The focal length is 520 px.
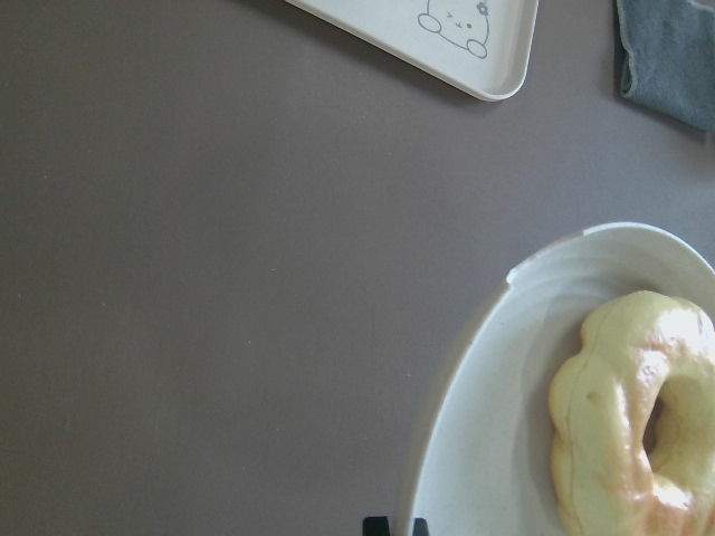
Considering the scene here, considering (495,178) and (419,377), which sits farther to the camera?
(495,178)

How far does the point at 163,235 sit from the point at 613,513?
0.779 feet

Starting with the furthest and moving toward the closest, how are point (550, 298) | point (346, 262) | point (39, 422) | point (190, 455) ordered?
point (346, 262) → point (190, 455) → point (39, 422) → point (550, 298)

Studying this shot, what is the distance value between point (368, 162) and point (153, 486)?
221 mm

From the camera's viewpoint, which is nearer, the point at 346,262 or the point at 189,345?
the point at 189,345

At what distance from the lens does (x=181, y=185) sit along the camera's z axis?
0.284 meters

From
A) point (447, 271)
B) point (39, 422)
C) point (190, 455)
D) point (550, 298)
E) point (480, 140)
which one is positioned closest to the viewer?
point (550, 298)

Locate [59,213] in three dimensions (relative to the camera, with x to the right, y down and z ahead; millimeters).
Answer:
(-148, -29, 258)

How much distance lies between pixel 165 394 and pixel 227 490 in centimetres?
6.2

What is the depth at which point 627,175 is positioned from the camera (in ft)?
1.417

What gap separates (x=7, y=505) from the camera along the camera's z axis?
9.35 inches

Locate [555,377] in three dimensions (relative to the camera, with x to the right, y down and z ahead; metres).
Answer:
(0.069, 0.038, 0.182)

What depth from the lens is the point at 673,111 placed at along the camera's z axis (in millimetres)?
459

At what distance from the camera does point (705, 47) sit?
48.6 cm

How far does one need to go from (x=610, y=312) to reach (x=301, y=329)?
6.84 inches

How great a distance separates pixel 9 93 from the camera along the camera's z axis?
0.254 meters

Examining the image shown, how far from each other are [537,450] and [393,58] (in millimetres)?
266

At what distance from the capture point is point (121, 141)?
0.273 m

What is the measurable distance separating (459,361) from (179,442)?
6.85 inches

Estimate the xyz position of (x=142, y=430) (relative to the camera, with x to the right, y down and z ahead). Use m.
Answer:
(-0.110, 0.081, 0.264)

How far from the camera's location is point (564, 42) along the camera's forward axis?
0.418 metres

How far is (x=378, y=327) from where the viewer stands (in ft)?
1.063
